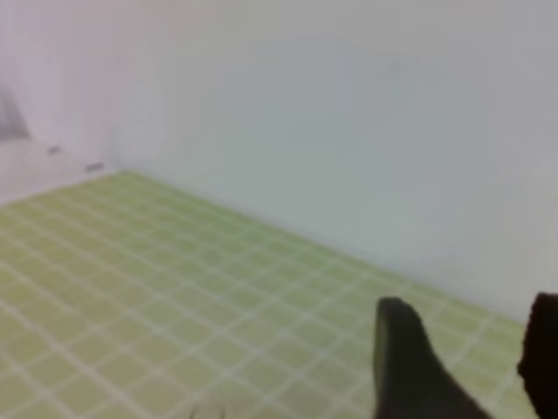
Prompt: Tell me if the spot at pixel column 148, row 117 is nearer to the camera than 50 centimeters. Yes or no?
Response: No.

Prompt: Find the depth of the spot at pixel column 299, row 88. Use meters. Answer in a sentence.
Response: Measured from the camera, the spot at pixel column 299, row 88 is 0.648 meters away.

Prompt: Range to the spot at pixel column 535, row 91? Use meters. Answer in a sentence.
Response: The distance between the lens and the spot at pixel column 535, row 91 is 0.479 meters.

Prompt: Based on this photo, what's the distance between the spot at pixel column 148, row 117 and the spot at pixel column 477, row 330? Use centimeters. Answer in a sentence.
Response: The distance from the spot at pixel column 148, row 117 to the spot at pixel column 477, row 330 is 59.1 centimeters.

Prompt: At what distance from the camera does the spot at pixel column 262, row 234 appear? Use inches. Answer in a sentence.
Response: Measured from the camera, the spot at pixel column 262, row 234 is 28.2 inches away.

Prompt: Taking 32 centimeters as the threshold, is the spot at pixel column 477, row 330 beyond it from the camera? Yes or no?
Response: Yes.

